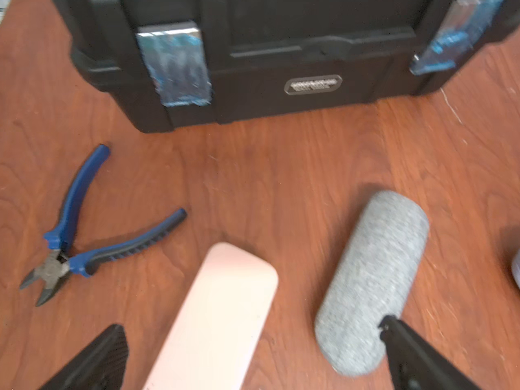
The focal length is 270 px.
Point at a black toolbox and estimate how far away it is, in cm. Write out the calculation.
Pixel: (296, 29)
Edge pixels: (68, 28), (516, 28)
Span in pixels = 516 - 68 = 448 px
Actual span ≈ 39.1 cm
Depth = focal length · actual span / span in pixels = 270 · 39.1 / 448 = 23.6 cm
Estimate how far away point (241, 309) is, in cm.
23.6
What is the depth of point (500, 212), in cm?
30.3
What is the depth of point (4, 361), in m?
0.239
